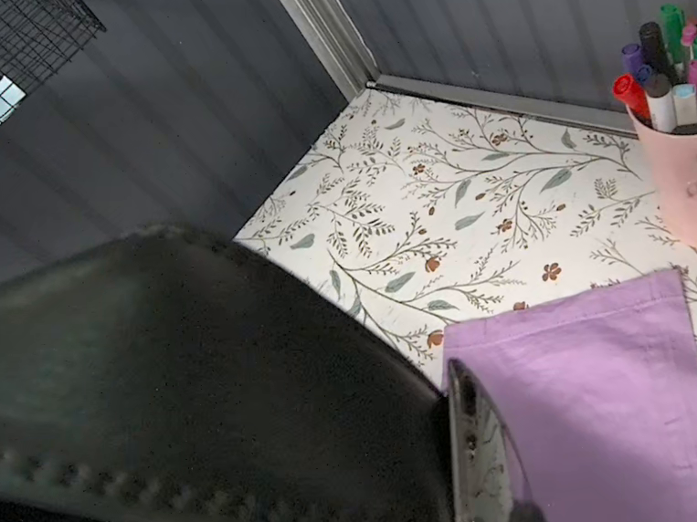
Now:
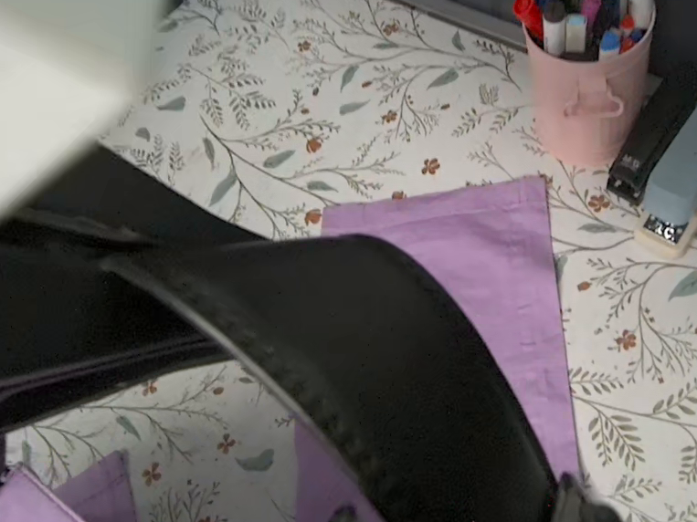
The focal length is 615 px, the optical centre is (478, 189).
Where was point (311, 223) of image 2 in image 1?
[433, 345]
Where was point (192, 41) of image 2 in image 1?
[319, 181]
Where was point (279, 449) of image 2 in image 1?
out of view
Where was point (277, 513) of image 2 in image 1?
out of view
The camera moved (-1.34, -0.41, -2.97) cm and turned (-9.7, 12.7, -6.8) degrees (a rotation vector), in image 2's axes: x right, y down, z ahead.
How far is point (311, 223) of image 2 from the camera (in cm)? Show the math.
Match in image 1: (433, 345)
Lens distortion: small, but non-square pixels can throw off triangulation
Depth by eye ≈ 52.4 cm
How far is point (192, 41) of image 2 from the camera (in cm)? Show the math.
Match in image 1: (319, 181)
Lens distortion: small, but non-square pixels can throw off triangulation
Depth by eye ≈ 67.7 cm
